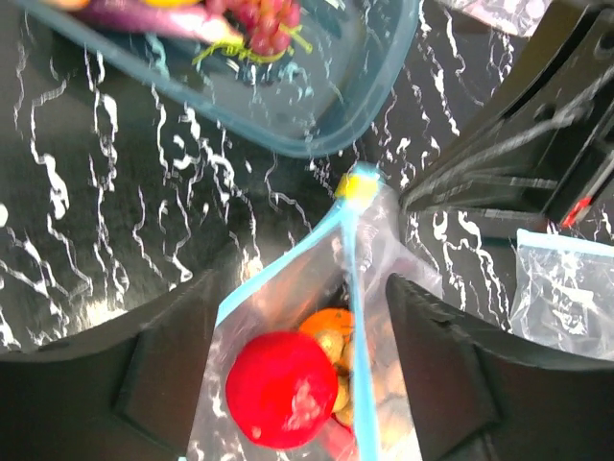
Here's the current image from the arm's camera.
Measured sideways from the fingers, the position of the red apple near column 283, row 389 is 1.5 cm to the left.
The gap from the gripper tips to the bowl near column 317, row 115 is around 29.3 cm.
